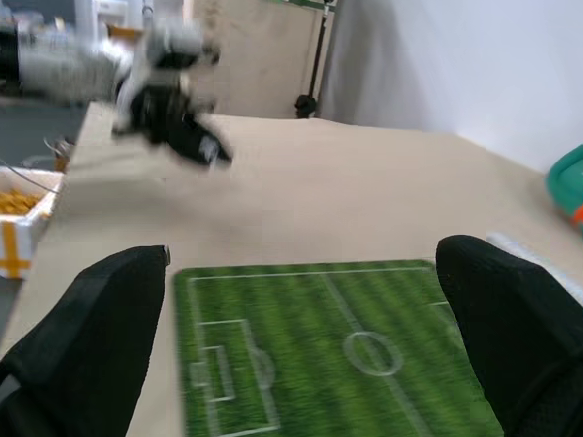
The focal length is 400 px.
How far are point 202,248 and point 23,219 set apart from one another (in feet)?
3.835

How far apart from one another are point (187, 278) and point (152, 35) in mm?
206

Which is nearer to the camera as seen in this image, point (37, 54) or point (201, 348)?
point (201, 348)

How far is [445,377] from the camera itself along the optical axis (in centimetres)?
23.7

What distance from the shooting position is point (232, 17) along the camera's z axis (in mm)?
1113

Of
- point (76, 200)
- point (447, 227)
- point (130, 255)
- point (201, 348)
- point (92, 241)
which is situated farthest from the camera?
point (447, 227)

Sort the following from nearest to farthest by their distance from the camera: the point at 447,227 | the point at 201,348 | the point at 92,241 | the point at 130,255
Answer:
1. the point at 130,255
2. the point at 201,348
3. the point at 92,241
4. the point at 447,227

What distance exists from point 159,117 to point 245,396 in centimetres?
25.2

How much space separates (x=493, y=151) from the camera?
33.67 inches

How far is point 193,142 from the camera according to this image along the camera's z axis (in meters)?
0.354

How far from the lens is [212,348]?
22.8cm

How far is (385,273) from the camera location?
33.4 cm

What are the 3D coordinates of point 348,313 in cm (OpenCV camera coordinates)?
(4.0, 6.7, 27.8)

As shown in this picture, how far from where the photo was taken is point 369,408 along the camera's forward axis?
0.208 metres

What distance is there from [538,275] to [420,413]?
0.171 metres

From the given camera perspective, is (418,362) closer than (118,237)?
Yes

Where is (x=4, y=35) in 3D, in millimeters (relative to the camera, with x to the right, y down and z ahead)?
(-242, -155, 331)

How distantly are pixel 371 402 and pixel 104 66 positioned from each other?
358 millimetres

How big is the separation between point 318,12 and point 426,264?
1017mm

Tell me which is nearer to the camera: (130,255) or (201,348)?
(130,255)

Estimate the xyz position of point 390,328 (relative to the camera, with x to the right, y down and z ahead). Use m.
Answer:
(0.068, 0.076, 0.271)

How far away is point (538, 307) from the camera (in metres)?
0.065

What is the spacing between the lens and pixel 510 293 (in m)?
0.071
